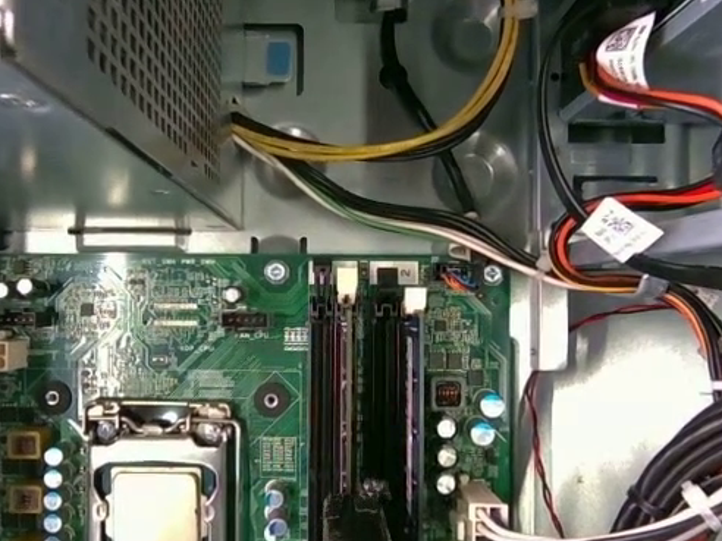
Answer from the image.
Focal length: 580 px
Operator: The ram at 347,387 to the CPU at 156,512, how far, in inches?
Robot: approx 3.0 inches
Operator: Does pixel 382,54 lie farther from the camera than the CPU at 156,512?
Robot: yes
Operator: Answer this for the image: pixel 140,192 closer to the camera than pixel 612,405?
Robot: yes
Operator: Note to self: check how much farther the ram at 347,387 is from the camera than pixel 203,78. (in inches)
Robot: Looks like 1.6 inches.
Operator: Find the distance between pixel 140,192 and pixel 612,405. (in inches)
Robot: Around 7.0 inches, point to point.
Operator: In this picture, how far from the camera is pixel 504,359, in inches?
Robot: It's 7.8 inches away.
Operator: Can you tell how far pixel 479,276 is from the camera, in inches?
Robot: I'd estimate 7.8 inches.
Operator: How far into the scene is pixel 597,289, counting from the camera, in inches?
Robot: 7.2 inches from the camera.
